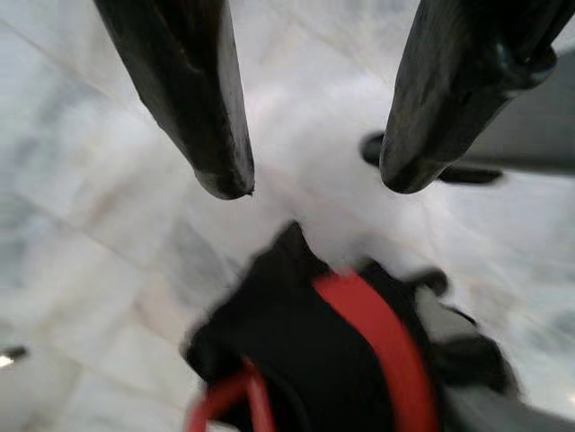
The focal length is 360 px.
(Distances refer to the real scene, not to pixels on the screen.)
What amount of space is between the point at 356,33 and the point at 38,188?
72.3 cm

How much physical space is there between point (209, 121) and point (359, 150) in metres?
0.64

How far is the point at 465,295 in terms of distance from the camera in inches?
27.37

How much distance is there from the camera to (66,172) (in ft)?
2.46

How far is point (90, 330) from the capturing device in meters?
0.80

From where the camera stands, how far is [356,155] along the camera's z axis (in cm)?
67.5

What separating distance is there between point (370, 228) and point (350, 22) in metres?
0.38

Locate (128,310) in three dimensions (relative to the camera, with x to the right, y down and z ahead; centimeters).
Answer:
(-34.6, 19.5, 78.2)

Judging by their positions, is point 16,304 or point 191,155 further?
point 16,304

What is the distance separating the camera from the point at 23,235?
786mm

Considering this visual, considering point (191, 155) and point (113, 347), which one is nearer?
point (191, 155)

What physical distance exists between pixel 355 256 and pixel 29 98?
74.0 centimetres

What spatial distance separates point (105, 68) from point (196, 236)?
37.6 cm

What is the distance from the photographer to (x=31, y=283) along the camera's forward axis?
0.80 metres

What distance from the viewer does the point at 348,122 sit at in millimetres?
665

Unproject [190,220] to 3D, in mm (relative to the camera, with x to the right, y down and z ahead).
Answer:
(-196, -4, 724)

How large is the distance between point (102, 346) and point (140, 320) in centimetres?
11.6

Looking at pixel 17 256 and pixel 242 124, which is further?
pixel 17 256

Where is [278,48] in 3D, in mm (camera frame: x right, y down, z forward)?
(-14, -316, 649)

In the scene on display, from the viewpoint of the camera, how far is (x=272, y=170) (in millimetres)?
695

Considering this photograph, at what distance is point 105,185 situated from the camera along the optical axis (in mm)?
738
